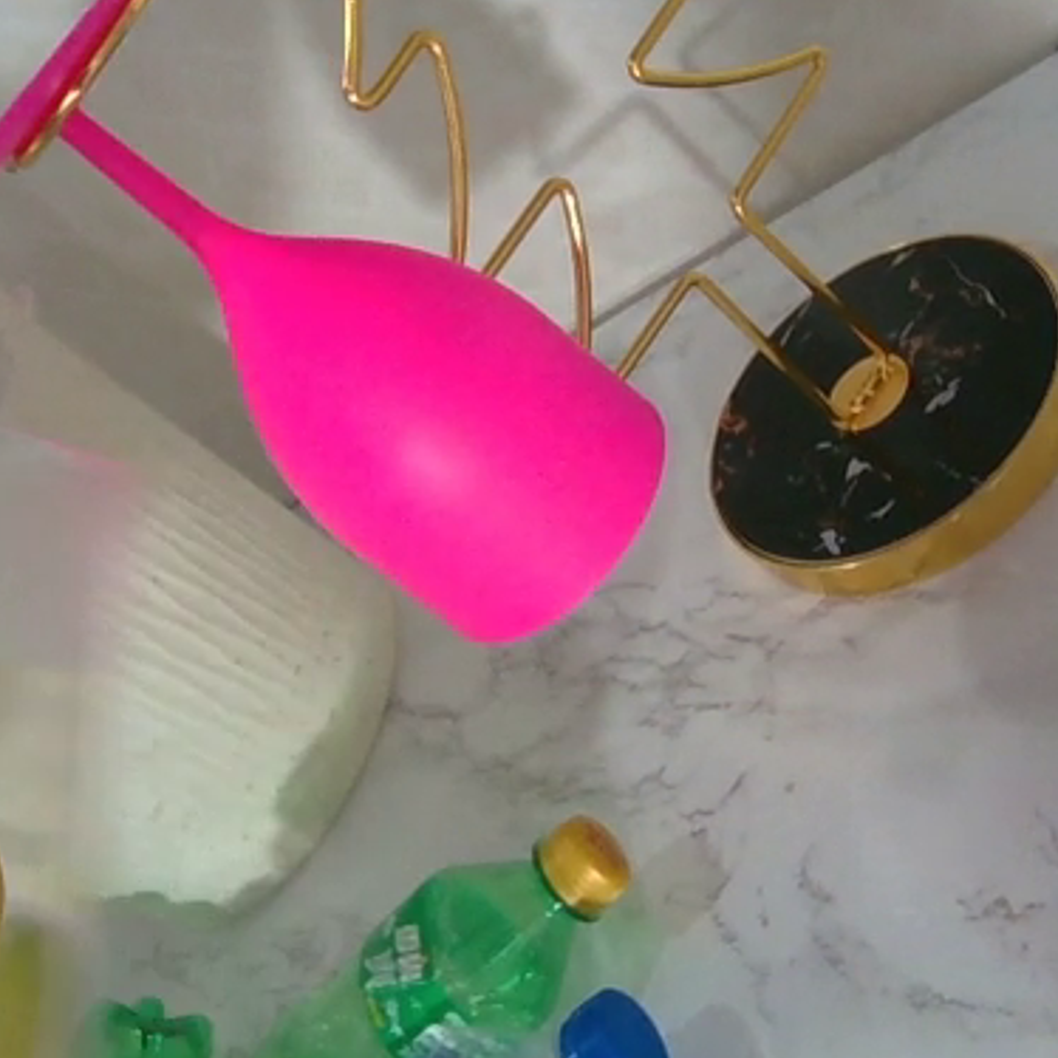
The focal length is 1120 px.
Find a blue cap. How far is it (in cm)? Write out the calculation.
Position in the image: (609, 1050)
Endpoints: (561, 1042), (663, 1042)
Apparent size = 663 - 561 = 102 px
Physical size: about 3.1 cm
Distance from the camera = focal length * physical size / apparent size = 1120 * 3.1 / 102 = 34.0 cm
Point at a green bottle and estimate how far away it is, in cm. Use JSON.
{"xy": [471, 954], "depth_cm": 36.7}
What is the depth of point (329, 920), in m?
0.516
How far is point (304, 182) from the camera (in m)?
0.616
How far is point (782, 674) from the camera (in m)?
0.406
